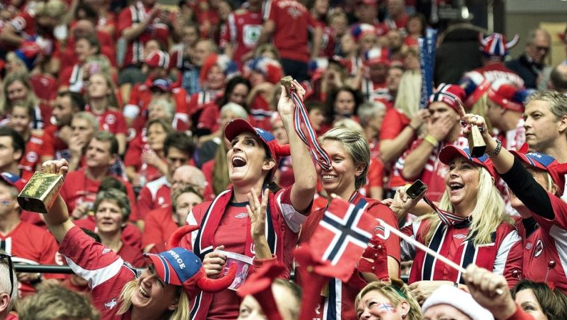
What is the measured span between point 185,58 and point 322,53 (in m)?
2.33

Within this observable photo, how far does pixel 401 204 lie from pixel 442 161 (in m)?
0.48

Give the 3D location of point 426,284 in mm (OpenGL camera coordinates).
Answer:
(734, -639, -9828)

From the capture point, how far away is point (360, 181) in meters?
10.3

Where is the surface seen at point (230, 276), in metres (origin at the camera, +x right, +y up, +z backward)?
(-0.26, -0.58, -9.57)

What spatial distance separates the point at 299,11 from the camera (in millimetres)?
27777

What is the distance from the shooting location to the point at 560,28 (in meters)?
32.2

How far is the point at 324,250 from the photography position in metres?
6.77

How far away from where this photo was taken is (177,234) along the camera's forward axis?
32.6ft

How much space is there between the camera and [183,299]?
387 inches

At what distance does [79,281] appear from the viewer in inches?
500

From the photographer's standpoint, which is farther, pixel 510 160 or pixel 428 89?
pixel 428 89

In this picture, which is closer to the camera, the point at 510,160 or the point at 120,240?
the point at 510,160

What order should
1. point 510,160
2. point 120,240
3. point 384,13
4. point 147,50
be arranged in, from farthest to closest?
point 384,13
point 147,50
point 120,240
point 510,160

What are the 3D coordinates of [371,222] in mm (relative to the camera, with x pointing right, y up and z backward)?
(329, -235, -7153)

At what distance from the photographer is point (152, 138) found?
1886cm

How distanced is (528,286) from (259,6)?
2041 centimetres

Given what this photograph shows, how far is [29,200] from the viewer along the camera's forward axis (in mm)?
9206

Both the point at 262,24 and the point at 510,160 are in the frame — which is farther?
the point at 262,24

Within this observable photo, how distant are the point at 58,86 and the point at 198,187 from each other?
420 inches

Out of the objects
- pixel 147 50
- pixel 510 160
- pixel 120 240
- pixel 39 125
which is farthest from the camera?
pixel 147 50

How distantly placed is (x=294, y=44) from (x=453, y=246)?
672 inches

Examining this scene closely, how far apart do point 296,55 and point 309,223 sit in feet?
58.3
